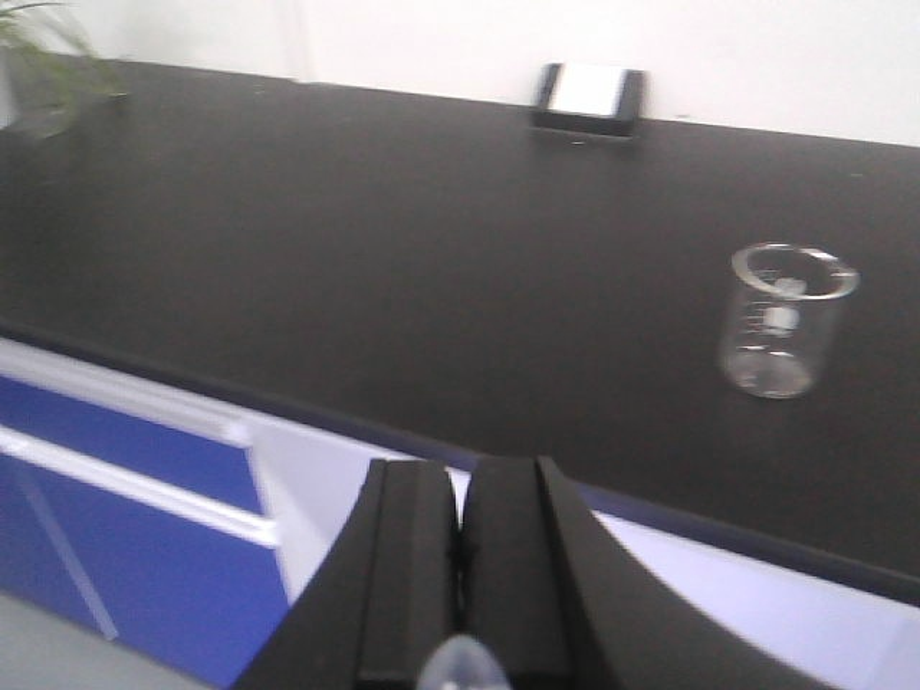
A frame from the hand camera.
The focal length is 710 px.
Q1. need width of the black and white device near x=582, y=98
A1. 0.142 m.

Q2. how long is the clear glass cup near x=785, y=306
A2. 0.114 m.

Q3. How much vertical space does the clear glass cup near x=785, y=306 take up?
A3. 0.099 m.

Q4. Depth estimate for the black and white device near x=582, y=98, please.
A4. 1.013 m.

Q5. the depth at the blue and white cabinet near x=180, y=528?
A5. 0.805 m.

